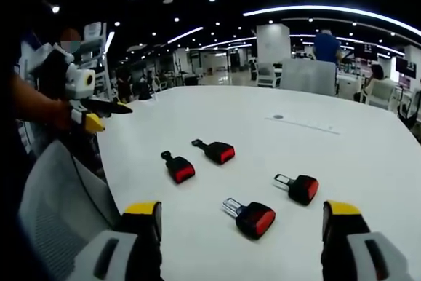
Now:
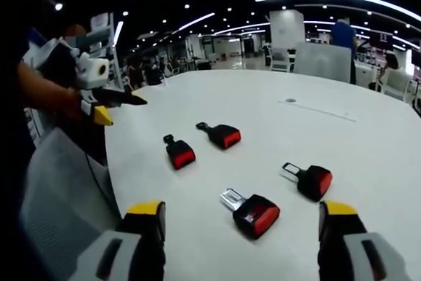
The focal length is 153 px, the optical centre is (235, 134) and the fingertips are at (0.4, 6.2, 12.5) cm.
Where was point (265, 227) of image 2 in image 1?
[264, 228]
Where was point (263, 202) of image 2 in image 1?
[261, 207]
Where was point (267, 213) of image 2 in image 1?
[265, 217]
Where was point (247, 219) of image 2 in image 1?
[249, 222]
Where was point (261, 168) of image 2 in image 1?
[255, 180]
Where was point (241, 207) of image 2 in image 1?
[242, 213]
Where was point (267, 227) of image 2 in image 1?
[266, 228]
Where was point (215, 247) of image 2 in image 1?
[221, 248]
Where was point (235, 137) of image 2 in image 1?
[230, 153]
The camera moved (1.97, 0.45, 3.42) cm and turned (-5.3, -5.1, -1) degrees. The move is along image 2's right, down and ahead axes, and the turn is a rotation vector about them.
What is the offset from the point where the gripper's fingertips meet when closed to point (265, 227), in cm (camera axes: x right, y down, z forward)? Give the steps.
Match in image 1: (264, 228)
Lens distortion: too large to triangulate
Estimated depth ≈ 16.1 cm
Right of the camera ≈ 3.6 cm
Down from the camera ≈ 11.4 cm
Offset = (right, down, depth) - fingertips = (3.6, 11.4, 16.1) - (0.4, 6.2, 12.5) = (3.2, 5.2, 3.6) cm
Between the fingers? no
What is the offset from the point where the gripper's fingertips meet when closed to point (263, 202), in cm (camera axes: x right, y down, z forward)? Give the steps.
Match in image 1: (261, 207)
Lens distortion: too large to triangulate
Estimated depth ≈ 18.4 cm
Right of the camera ≈ 3.6 cm
Down from the camera ≈ 8.8 cm
Offset = (right, down, depth) - fingertips = (3.6, 8.8, 18.4) - (0.4, 6.2, 12.5) = (3.2, 2.6, 5.9) cm
Between the fingers? no
